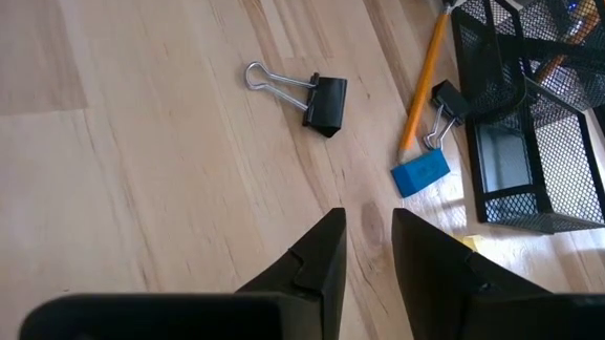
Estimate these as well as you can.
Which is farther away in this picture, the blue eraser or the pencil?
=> pencil
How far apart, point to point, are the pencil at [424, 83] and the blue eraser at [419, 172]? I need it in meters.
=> 0.077
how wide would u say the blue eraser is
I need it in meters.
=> 0.018
